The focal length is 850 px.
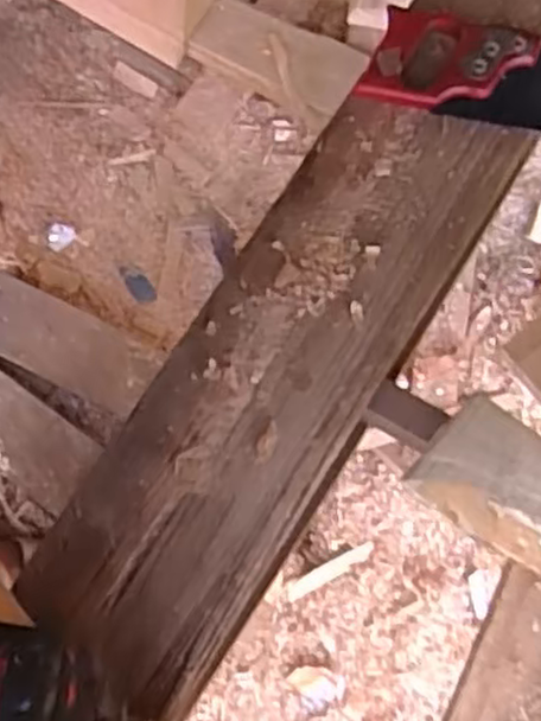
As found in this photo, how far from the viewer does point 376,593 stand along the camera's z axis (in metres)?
1.327

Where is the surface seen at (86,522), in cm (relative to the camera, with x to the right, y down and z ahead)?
(-14.1, 12.3, 64.6)

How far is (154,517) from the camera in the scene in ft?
2.131

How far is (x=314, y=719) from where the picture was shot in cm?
134.3

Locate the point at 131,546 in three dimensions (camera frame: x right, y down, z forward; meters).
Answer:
(-0.106, 0.141, 0.645)

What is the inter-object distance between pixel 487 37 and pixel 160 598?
53.0 centimetres

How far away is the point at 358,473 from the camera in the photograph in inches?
51.41

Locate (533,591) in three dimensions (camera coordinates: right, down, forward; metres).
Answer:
(0.190, 0.167, 0.626)

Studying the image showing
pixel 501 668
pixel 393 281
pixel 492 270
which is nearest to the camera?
pixel 501 668

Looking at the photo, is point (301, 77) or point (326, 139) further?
point (301, 77)

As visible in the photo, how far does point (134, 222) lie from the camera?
142.7 centimetres

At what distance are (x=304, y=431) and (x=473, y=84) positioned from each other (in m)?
0.326

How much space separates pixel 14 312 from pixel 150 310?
0.702ft

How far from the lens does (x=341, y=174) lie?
2.347 feet

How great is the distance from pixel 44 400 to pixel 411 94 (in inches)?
32.65

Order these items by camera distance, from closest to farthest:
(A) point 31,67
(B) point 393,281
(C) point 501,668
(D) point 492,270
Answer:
(C) point 501,668, (B) point 393,281, (D) point 492,270, (A) point 31,67

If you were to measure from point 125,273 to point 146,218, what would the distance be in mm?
106

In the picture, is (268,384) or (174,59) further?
(174,59)

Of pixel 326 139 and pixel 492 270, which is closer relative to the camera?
pixel 326 139

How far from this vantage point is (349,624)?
1.334m

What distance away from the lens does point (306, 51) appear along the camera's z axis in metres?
1.390

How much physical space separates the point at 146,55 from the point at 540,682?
3.962 ft

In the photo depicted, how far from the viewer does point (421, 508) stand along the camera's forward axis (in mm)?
1352
